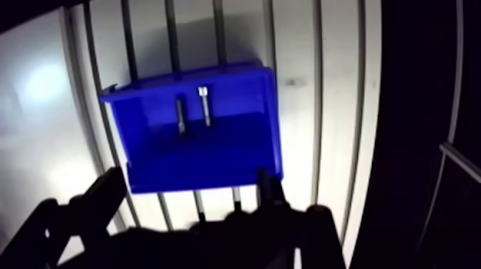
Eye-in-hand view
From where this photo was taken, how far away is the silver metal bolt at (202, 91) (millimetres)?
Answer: About 274 mm.
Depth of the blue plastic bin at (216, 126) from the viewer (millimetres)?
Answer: About 297 mm.
